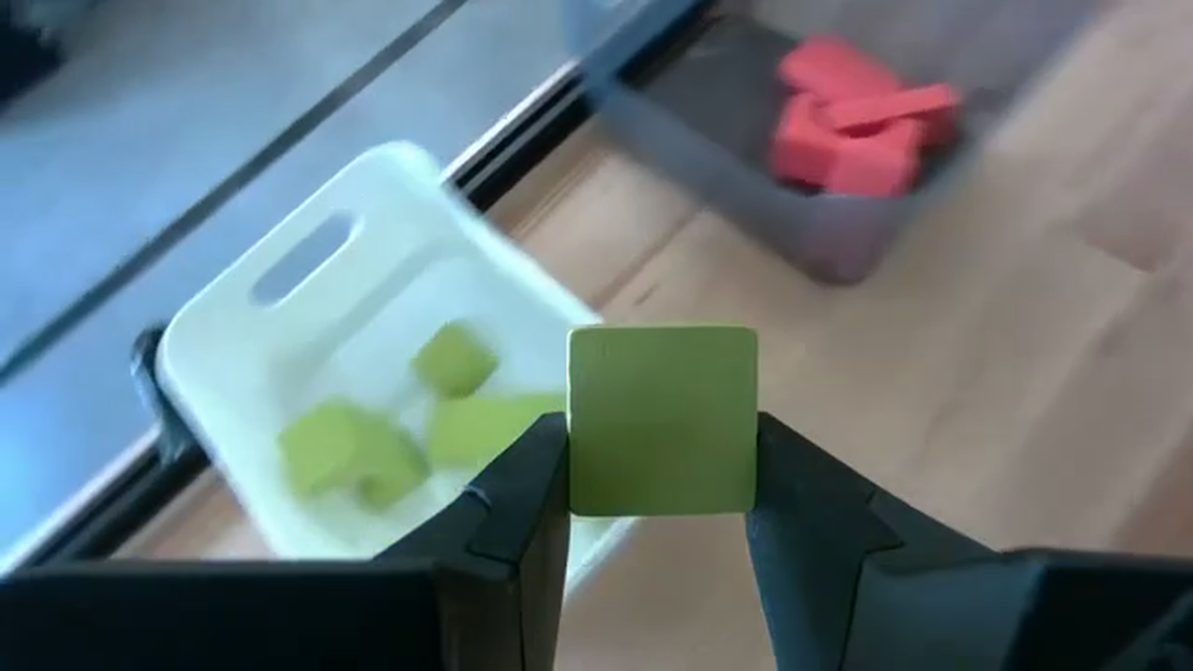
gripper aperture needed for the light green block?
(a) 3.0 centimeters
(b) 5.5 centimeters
a
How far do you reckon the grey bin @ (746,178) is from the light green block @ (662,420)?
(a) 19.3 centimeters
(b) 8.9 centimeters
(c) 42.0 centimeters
a
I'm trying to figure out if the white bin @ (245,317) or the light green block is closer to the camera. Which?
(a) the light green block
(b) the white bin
a
